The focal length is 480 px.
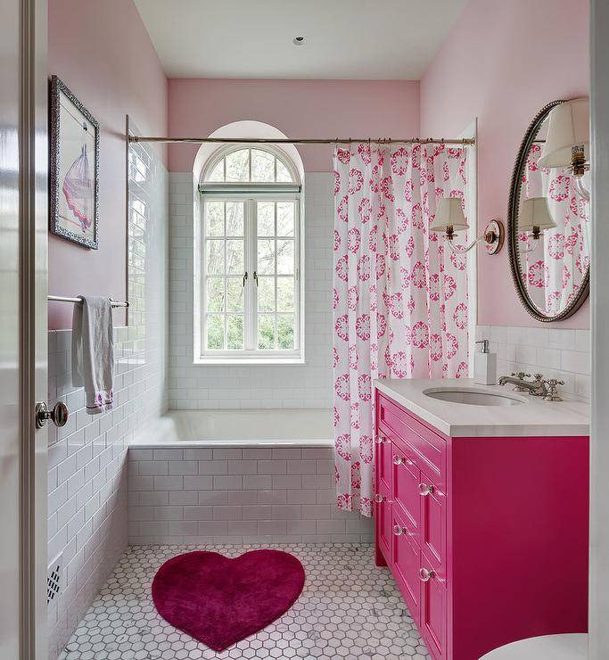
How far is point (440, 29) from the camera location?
2.82 metres

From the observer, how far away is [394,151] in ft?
8.75

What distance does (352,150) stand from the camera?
247cm

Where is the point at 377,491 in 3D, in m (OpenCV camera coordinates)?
(0.35, 0.77, 2.27)

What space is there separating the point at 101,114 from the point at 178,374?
1868 millimetres

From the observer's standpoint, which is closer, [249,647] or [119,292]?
[249,647]

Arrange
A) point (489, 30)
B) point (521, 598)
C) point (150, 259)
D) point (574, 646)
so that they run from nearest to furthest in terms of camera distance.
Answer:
1. point (574, 646)
2. point (521, 598)
3. point (489, 30)
4. point (150, 259)

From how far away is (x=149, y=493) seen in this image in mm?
2490

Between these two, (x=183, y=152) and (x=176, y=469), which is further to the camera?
(x=183, y=152)

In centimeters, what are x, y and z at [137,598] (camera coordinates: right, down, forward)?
(-72, 115, 204)

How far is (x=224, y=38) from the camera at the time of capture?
9.53 ft

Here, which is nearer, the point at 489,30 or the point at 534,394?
the point at 534,394

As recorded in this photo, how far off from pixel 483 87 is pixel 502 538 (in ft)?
6.80

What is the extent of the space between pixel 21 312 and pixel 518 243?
183 cm

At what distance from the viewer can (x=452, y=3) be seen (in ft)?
8.46

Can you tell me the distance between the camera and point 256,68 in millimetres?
3252

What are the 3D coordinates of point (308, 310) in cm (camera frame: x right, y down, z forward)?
(3, -14, 352)

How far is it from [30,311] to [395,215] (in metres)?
1.88

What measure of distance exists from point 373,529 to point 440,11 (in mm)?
2860

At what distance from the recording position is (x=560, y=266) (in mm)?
1711

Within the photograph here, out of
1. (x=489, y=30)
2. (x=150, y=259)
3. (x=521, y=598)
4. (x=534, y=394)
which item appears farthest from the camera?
(x=150, y=259)

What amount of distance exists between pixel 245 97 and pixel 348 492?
2.76m

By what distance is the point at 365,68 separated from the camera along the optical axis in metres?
3.27
